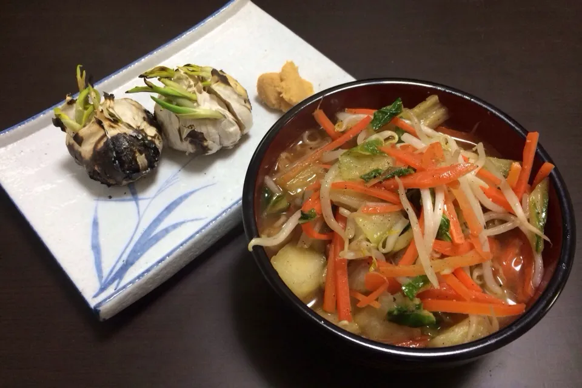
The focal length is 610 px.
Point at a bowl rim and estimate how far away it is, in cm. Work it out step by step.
Position in the image: (410, 351)
Edge pixels: (245, 184), (560, 291)
Apparent size = sqrt((560 - 245)**2 + (291 - 184)**2) = 333 px
True size ~ 13.8 cm
Depth = focal length * true size / apparent size = 610 * 13.8 / 333 = 25.3 cm
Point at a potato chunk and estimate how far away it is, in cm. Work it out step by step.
Position in the image: (299, 268)
Edge pixels: (280, 249), (317, 287)
Apparent size = sqrt((317 - 280)**2 + (287 - 249)**2) = 53 px
True size ~ 2.4 cm
Depth = focal length * true size / apparent size = 610 * 2.4 / 53 = 27.6 cm
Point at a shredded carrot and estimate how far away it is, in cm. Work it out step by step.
Position in the image: (434, 264)
Edge pixels: (380, 272), (484, 259)
Apparent size = sqrt((484 - 380)**2 + (272 - 259)**2) = 105 px
True size ~ 4.5 cm
Depth = focal length * true size / apparent size = 610 * 4.5 / 105 = 26.1 cm
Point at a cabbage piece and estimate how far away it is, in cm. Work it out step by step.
Position in the image: (539, 211)
Edge pixels: (536, 251), (542, 180)
Apparent size = sqrt((542 - 536)**2 + (251 - 180)**2) = 71 px
True size ~ 3.3 cm
Depth = focal length * true size / apparent size = 610 * 3.3 / 71 = 28.4 cm
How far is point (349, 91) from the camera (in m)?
0.315
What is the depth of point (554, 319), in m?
0.332
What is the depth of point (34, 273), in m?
0.352
